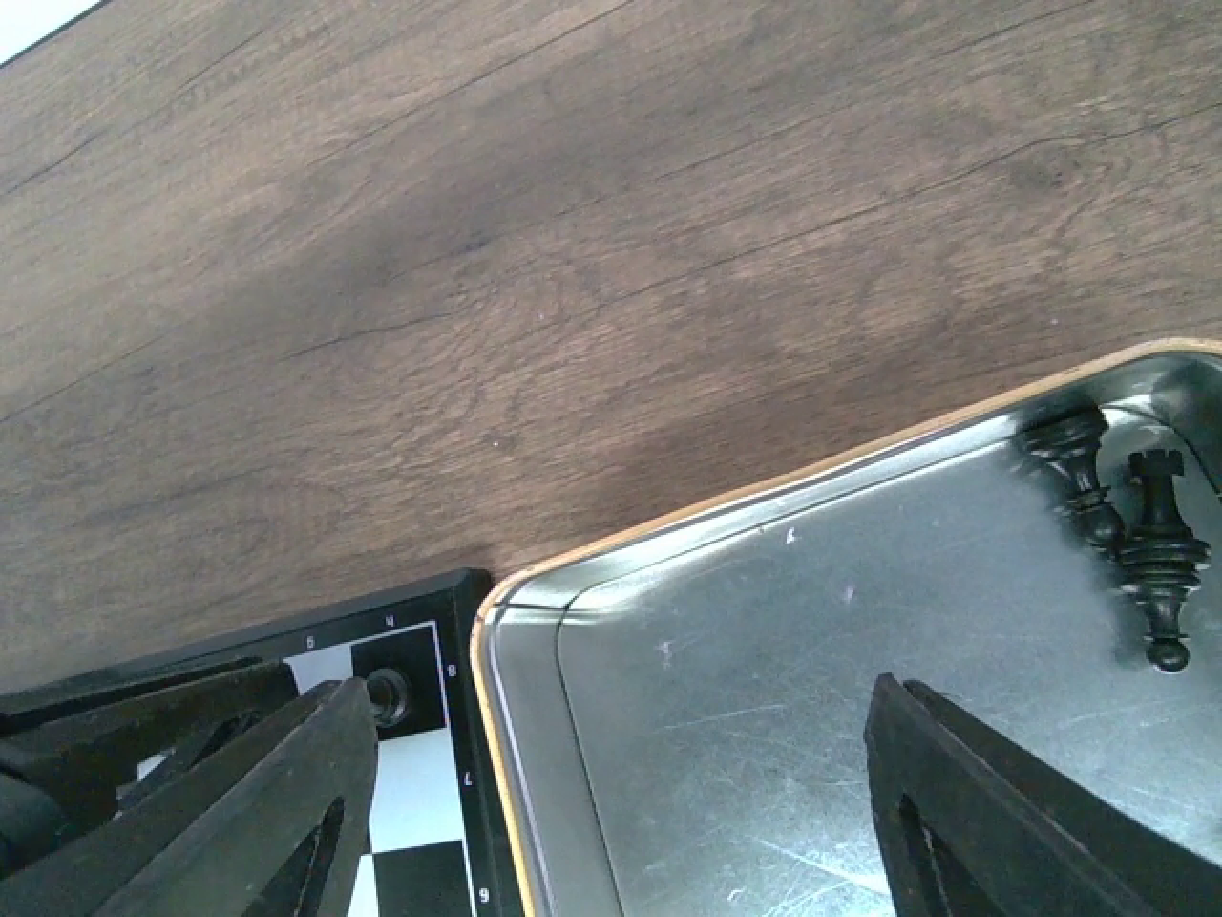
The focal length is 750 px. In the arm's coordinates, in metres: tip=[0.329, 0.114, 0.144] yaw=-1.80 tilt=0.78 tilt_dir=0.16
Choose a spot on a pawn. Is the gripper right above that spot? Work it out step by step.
Pawn: pixel (1165, 554)
Where the gripper would land: (774, 694)
Gap right in the image: about 0.095 m
Gap up in the image: about 0.033 m
Image right, in the arm's axes = (cos(yaw), sin(yaw)) = (cos(-1.80), sin(-1.80)) = (-0.227, -0.974)
Image up, in the arm's axes = (-sin(yaw), cos(yaw)) = (0.974, -0.227)
Move = gap right * image right + gap up * image up = 0.095 * (-0.227, -0.974) + 0.033 * (0.974, -0.227) = (0.011, -0.100) m
New position = tip + move = (0.329, 0.114) + (0.011, -0.100) = (0.340, 0.014) m
Length of the move = sqrt(0.011^2 + (-0.100)^2) = 0.101 m
Lined up (within 0.02 m)? 0.101 >= 0.02, so no
